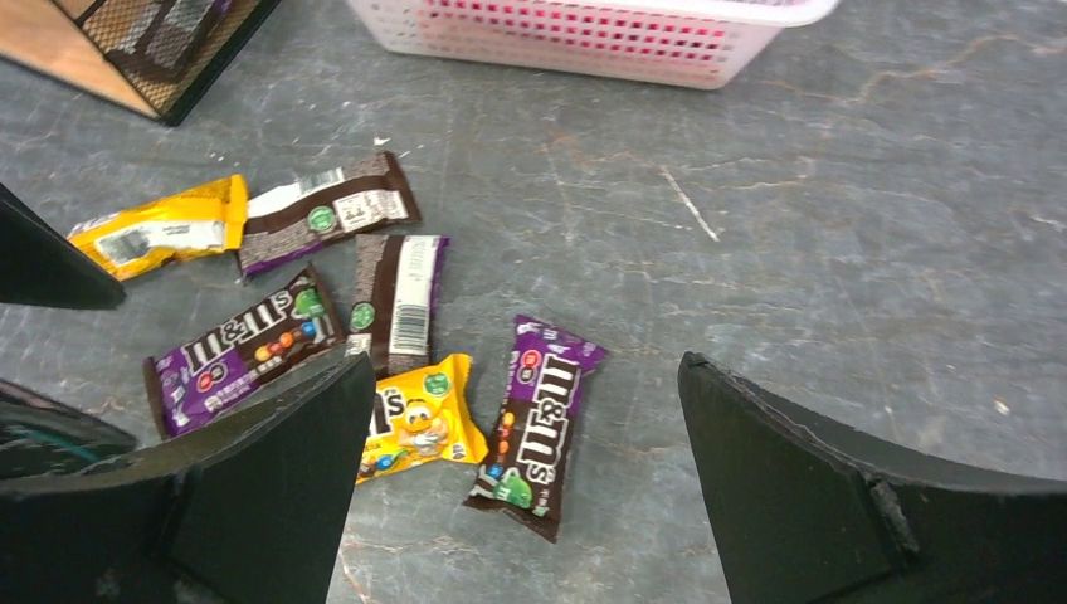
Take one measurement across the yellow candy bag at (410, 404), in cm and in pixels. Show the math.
Actual size ≈ 5.2 cm
Opposite edges: (405, 372), (421, 463)
Size in pixels = √((421 − 405)² + (463 − 372)²) = 92 px
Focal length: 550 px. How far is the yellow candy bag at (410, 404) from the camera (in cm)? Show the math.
Depth = focal length × actual size ÷ size in pixels = 550 × 5.2 ÷ 92 = 31.1 cm
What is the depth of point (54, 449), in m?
0.17
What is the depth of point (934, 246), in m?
0.37
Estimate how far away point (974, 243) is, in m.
0.38
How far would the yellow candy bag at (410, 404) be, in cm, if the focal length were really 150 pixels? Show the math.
Depth = focal length × actual size ÷ size in pixels = 150 × 5.2 ÷ 92 = 8.5 cm
